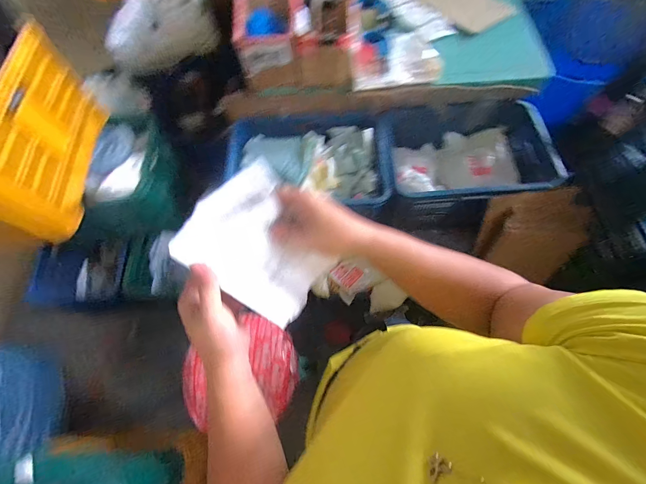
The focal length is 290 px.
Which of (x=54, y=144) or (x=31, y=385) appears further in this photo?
(x=31, y=385)

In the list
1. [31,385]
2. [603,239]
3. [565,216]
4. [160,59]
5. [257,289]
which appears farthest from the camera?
[160,59]

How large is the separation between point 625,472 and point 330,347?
1.022 meters

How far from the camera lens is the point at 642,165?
66.5cm

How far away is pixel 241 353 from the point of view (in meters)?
0.296

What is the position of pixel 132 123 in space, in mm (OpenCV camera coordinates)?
(-729, -456, 1098)

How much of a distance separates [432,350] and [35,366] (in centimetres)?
143.2

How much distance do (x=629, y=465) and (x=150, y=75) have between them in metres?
2.004

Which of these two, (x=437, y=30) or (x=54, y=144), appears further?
(x=437, y=30)

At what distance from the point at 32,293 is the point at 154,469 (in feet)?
2.864

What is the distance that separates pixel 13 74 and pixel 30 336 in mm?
924

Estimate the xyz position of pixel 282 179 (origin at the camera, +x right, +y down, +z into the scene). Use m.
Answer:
(-0.139, -0.216, 0.994)

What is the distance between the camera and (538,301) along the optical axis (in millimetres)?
309

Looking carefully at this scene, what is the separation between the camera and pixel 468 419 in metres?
0.170

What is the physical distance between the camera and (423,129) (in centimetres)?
111.0

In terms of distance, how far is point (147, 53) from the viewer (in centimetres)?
165.6

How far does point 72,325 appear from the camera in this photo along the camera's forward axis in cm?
130.9

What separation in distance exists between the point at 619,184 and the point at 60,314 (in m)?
1.975

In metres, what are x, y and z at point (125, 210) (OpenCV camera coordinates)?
(-0.663, -0.107, 0.962)

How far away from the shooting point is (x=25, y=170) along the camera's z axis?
0.718 meters

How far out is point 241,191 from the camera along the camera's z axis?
0.333 meters

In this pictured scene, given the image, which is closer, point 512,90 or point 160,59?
point 512,90

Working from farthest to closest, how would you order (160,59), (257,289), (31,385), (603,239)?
(160,59)
(31,385)
(603,239)
(257,289)
